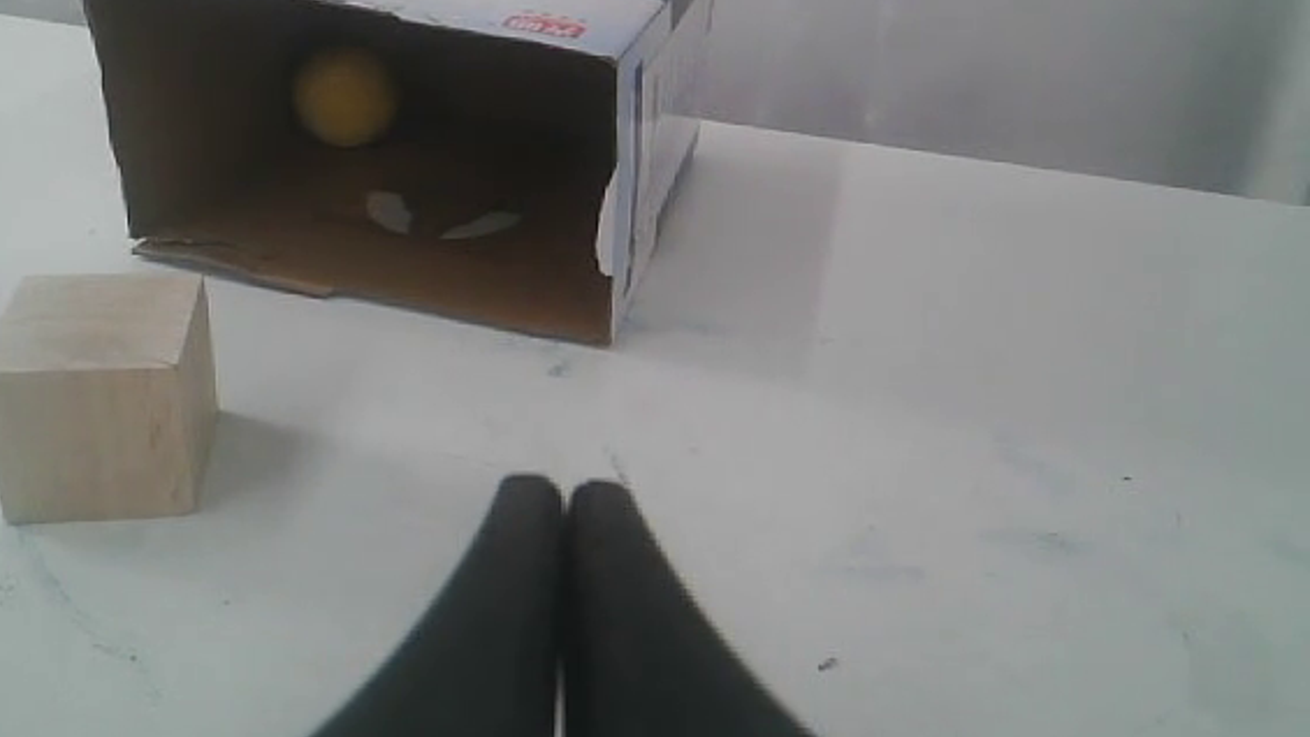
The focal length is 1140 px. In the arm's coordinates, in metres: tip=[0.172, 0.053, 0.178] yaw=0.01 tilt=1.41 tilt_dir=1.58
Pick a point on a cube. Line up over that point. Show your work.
Cube: pixel (98, 395)
Spot straight below the gripper: below the image
Offset right in the image ≈ -0.139 m
Offset up in the image ≈ 0.197 m
Image right, in the arm's axes = (cos(yaw), sin(yaw)) = (cos(0.01), sin(0.01)) = (1.000, 0.010)
Image up, in the arm's axes = (-sin(yaw), cos(yaw)) = (-0.010, 1.000)
Move = offset right × image right + offset up × image up = -0.139 × (1.000, 0.010) + 0.197 × (-0.010, 1.000) = (-0.141, 0.196) m
Goal = tip + move = (0.172, 0.053) + (-0.141, 0.196) = (0.031, 0.249) m
Distance to move = √((-0.141)² + 0.196²) = 0.241 m
Lined up to begin with (within 0.02 m)? 0.241 ≥ 0.02, so no
